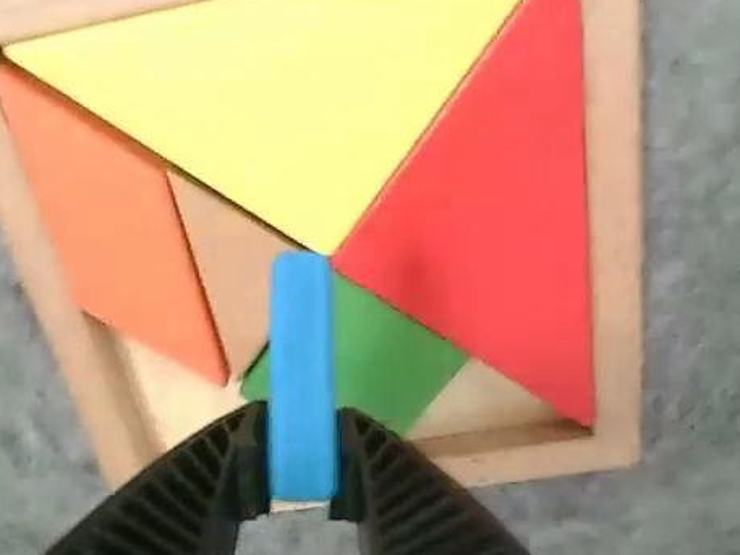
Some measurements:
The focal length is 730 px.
**Which has the larger depth value, pixel (533,127) or pixel (36,335)?**
pixel (36,335)

**depth of pixel (17,54)
Measure in centimetres.**
12.7 cm

**Can you tell how far pixel (128,306) is from the camera in centimetres?**
15.2 cm

**I'd like to know which is nearer the camera: pixel (559,457) or pixel (512,182).**
pixel (512,182)

